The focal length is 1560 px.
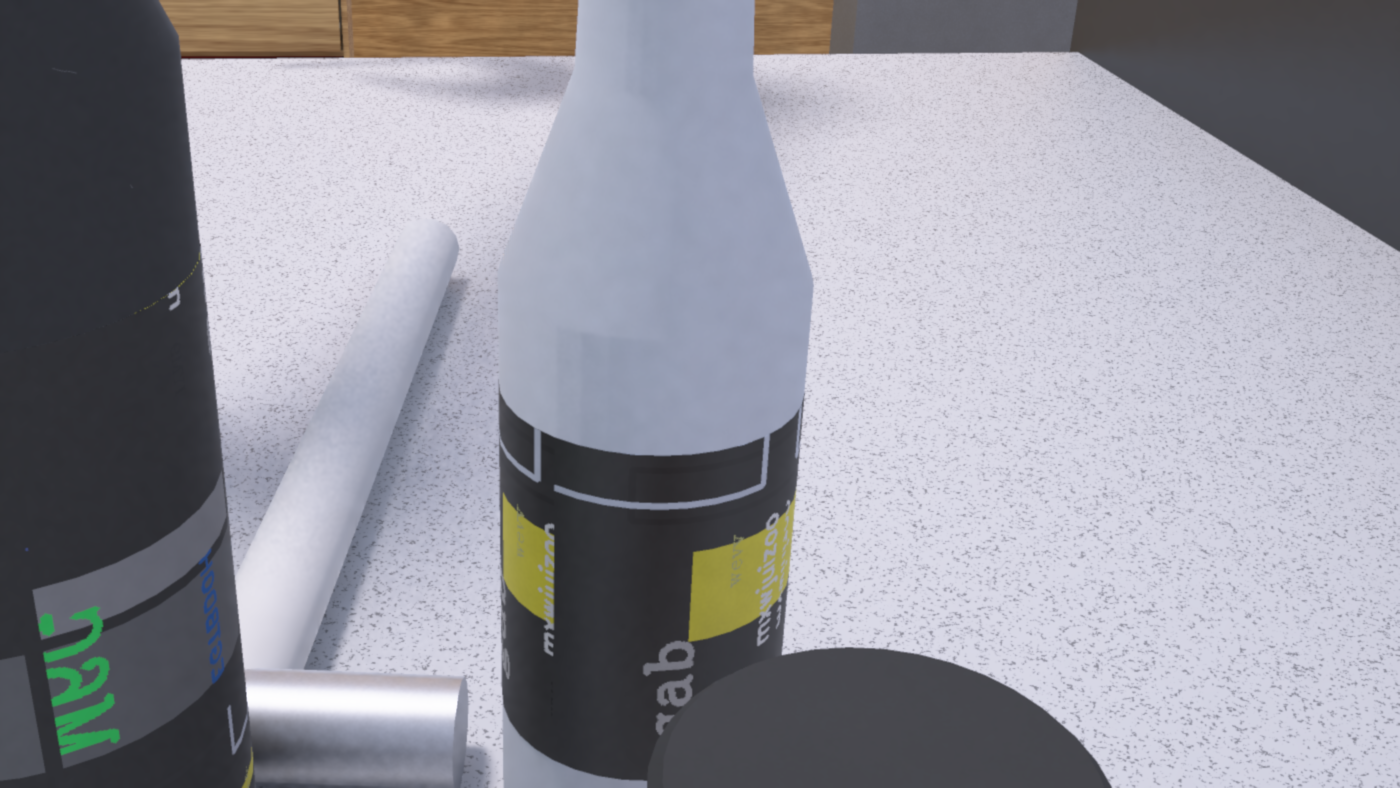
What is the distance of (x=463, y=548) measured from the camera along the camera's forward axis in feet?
1.516

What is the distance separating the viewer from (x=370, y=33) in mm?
2685

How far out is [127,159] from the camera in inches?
9.18

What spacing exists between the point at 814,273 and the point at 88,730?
44.5 centimetres

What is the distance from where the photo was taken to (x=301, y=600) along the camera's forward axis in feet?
1.305

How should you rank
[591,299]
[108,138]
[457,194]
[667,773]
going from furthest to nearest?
[457,194], [591,299], [108,138], [667,773]

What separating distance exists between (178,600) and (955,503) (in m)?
0.287

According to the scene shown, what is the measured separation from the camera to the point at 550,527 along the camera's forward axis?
29.5 centimetres

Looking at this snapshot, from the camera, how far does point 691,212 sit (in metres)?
0.269

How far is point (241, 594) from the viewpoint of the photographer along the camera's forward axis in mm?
393

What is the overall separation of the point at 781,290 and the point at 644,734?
0.309 ft

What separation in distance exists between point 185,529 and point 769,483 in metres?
0.105

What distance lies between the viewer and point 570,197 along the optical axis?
27.4cm

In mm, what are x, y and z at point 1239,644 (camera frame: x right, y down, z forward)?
(151, 70, 437)

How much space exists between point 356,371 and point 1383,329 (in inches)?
16.32

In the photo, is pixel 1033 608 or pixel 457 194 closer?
pixel 1033 608

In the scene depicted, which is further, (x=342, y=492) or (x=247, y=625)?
(x=342, y=492)

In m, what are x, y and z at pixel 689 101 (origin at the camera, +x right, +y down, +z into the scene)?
(-0.002, -0.050, 0.267)

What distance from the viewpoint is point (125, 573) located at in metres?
0.255

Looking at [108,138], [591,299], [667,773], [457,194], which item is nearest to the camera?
[667,773]

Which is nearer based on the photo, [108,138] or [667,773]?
[667,773]

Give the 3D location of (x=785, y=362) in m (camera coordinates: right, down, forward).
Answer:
(0.016, -0.006, 0.287)

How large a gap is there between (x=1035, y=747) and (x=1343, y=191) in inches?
24.85
